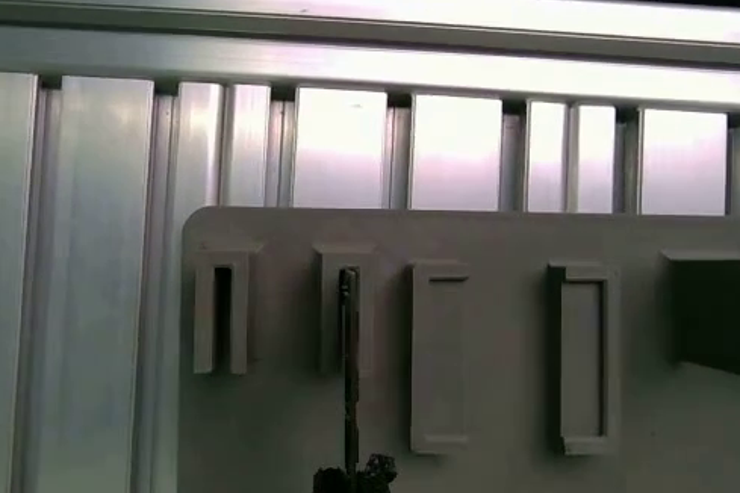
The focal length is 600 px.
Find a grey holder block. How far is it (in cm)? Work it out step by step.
Pixel: (586, 289)
Edge pixels: (584, 263), (584, 454)
Size in pixels = 454 - 263 = 191 px
Physical size ≈ 5.9 cm
Distance from the camera = focal length × physical size / size in pixels = 600 × 5.9 / 191 = 18.5 cm
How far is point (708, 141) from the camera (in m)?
0.206
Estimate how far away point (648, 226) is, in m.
0.198
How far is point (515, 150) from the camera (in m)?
0.205
